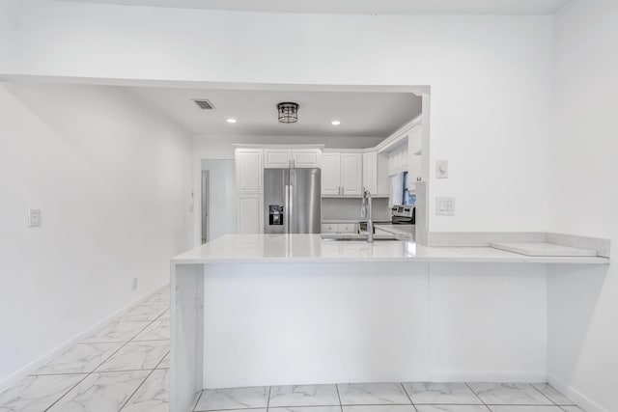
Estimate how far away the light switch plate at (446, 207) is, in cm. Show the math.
Edges: (435, 206), (455, 206)
Actual span ≈ 12.6 cm
Apparent span = 455 - 435 = 20 px
Focal length ≈ 310 px
Depth = focal length × actual span / apparent span = 310 × 12.6 / 20 = 195.3 cm
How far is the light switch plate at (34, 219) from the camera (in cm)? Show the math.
Edges: (34, 208), (34, 227)
Actual span ≈ 12.9 cm
Apparent span = 227 - 208 = 19 px
Depth = focal length × actual span / apparent span = 310 × 12.9 / 19 = 210.5 cm
